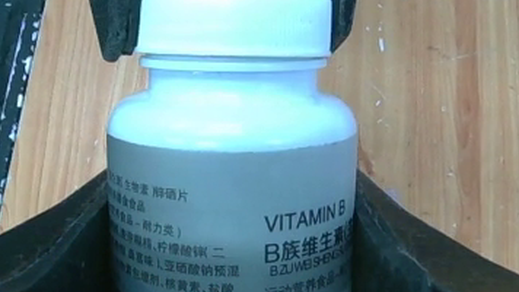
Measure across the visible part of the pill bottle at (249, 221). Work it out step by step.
True span ≈ 4.5 cm
Edge pixels: (111, 221), (352, 221)
Span in pixels = 352 - 111 = 241 px
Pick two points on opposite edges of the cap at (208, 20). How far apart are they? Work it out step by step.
True span ≈ 3.5 cm
Edge pixels: (141, 19), (332, 23)
Span in pixels = √((332 - 141)² + (23 - 19)²) = 191 px
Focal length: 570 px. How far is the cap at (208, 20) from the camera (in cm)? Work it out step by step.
Depth = focal length · true span / span in pixels = 570 · 3.5 / 191 = 10.4 cm
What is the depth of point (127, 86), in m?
0.340
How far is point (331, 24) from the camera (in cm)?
11.6
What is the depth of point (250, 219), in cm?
9.3
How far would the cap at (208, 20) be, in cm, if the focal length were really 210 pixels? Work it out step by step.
Depth = focal length · true span / span in pixels = 210 · 3.5 / 191 = 3.8 cm
